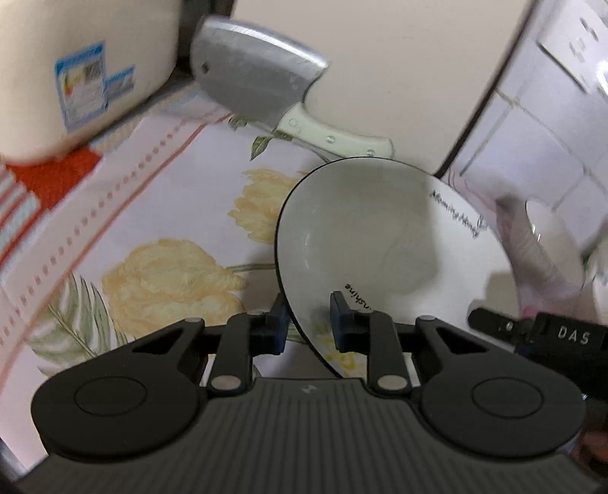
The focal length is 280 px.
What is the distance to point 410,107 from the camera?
23.9 centimetres

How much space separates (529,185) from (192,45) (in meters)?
0.45

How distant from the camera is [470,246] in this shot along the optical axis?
0.721 feet

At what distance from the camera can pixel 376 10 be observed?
7.48 inches

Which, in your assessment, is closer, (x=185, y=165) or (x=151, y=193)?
(x=151, y=193)

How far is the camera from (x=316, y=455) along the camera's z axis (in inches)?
1.53

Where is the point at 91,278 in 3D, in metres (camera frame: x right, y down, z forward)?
(-0.140, 0.029, 0.144)

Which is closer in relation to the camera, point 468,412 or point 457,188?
point 468,412

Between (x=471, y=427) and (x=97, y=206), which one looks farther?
(x=97, y=206)

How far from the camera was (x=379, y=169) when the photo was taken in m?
0.23

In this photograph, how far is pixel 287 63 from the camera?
0.792 feet

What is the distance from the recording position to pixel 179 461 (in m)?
0.03

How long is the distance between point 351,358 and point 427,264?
119mm

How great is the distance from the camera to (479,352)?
6.9 centimetres

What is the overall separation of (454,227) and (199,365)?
0.23m

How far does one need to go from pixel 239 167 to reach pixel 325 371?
0.17 metres

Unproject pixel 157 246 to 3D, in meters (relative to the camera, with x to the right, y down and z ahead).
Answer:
(-0.099, 0.009, 0.171)

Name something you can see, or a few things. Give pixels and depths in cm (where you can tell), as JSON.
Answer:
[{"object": "floral tablecloth", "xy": [160, 243], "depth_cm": 17.2}, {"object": "white tiled wall", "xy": [532, 125], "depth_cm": 23.4}, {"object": "blue sticker", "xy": [76, 68]}, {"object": "pale handle", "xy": [337, 138], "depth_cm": 26.2}]
